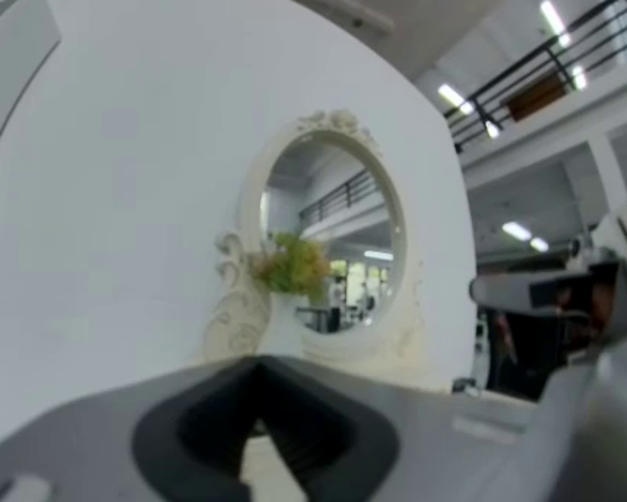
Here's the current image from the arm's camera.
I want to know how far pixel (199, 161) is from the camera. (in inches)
Maybe 18.5 inches.
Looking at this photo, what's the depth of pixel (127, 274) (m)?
Pixel (127, 274) sits about 0.362 metres away.
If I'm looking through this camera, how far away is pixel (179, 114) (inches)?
About 18.1 inches.
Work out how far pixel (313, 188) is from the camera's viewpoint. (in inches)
Pixel (313, 188) sits about 24.2 inches away.
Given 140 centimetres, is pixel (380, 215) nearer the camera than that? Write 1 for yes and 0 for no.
1
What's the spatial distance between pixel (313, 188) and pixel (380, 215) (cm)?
My estimate is 25.4 centimetres.
